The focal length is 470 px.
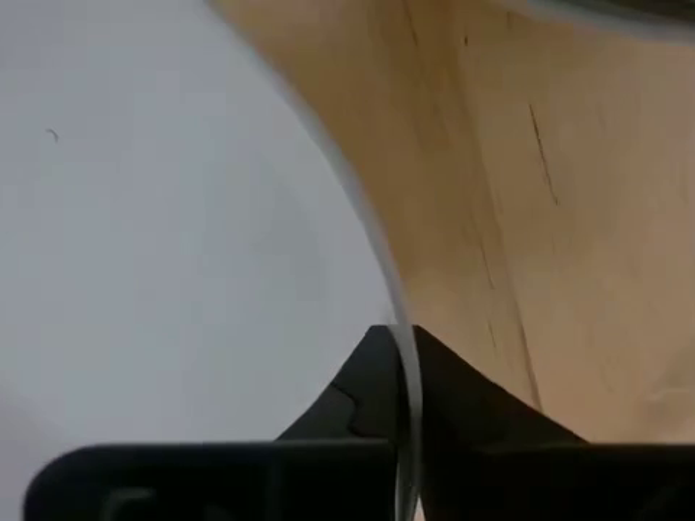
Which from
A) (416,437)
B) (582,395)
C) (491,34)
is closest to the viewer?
(416,437)

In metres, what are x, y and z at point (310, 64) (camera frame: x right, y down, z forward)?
(-0.009, -0.047, 0.114)

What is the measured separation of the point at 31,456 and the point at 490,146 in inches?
6.84

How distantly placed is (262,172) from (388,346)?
0.192ft

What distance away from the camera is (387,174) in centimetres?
12.1

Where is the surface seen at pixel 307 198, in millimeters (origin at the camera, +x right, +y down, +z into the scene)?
(-10, -16, 123)

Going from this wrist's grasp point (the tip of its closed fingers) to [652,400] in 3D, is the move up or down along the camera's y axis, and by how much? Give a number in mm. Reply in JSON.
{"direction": "down", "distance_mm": 22}

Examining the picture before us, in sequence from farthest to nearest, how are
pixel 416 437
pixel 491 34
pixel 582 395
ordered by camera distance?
1. pixel 582 395
2. pixel 491 34
3. pixel 416 437

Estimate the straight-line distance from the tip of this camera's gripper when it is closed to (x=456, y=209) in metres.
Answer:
0.038

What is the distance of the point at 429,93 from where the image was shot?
0.372 ft

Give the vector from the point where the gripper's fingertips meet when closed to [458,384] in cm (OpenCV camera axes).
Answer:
(0.4, 0.1, -3.4)

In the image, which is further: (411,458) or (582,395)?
(582,395)

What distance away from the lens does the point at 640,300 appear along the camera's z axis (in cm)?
12.5

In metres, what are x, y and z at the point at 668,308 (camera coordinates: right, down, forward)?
(0.088, 0.013, 0.125)

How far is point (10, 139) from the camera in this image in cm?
12.9

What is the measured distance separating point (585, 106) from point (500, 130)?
2.1 cm

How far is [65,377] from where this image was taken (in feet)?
0.495

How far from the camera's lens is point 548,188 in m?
0.118

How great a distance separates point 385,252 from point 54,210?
95 millimetres

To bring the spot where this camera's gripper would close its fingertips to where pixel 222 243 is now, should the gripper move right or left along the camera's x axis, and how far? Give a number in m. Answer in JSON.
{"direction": "left", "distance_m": 0.048}

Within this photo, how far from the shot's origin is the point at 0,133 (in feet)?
0.420

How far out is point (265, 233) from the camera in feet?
0.419

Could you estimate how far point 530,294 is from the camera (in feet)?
0.419

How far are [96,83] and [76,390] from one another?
9.5 cm

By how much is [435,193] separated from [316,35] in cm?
4.8

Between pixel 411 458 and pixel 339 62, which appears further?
pixel 339 62

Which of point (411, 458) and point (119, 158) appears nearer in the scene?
point (411, 458)
